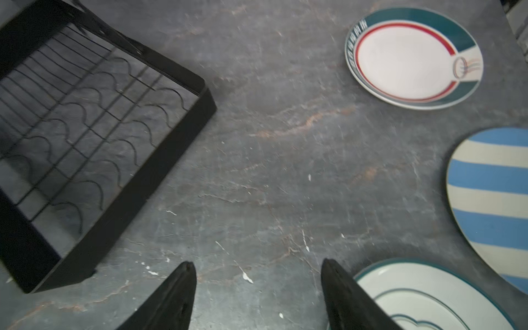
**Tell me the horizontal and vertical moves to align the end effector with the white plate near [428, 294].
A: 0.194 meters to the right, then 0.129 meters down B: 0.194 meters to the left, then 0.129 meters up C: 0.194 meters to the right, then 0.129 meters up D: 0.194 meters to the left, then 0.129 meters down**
A: 0.194 meters to the right, then 0.129 meters down

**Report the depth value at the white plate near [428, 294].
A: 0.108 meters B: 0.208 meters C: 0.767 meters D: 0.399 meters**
B: 0.208 meters

